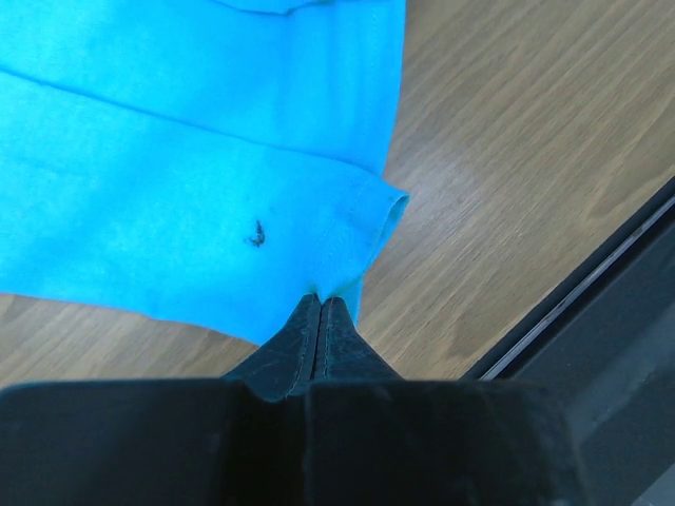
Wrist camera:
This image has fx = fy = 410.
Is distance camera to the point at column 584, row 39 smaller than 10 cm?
No.

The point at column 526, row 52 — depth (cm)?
Approximately 20.1 cm.

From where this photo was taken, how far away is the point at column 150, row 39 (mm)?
Approximately 174 mm.

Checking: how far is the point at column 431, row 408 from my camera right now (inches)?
Approximately 1.3 in.

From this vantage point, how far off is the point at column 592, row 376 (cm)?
Approximately 23.6 cm.

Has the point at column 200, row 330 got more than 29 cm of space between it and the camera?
No.

